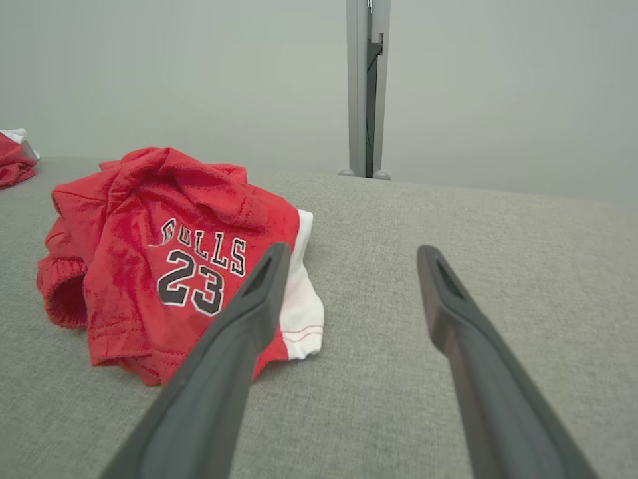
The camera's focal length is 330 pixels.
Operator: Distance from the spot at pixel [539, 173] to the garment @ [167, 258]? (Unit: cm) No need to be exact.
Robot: 67 centimetres
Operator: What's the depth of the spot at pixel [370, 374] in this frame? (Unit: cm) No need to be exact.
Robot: 17 centimetres
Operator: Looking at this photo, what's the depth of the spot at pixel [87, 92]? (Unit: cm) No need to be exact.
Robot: 79 centimetres
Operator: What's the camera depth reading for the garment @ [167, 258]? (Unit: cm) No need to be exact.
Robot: 18 centimetres
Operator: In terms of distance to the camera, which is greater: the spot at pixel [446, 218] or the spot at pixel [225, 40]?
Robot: the spot at pixel [225, 40]
